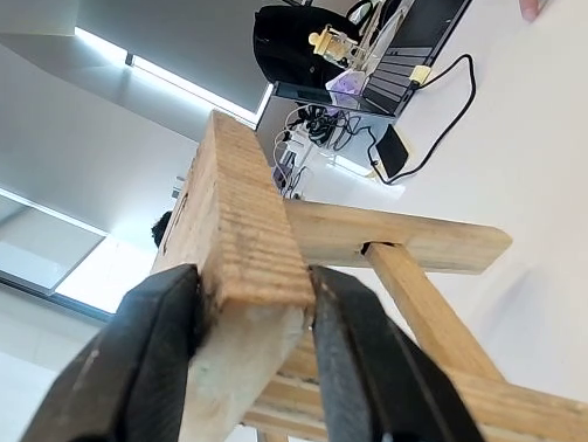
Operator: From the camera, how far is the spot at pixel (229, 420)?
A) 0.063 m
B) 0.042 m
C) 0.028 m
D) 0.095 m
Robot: D)
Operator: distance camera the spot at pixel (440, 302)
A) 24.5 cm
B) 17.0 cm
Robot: B)
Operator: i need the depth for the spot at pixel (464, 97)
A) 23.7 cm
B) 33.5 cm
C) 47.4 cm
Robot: C)
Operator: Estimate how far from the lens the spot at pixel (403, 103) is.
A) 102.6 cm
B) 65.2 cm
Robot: B)
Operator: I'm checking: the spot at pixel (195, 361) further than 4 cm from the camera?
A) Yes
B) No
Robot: A)
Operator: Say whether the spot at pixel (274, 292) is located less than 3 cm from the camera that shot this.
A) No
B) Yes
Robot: A)
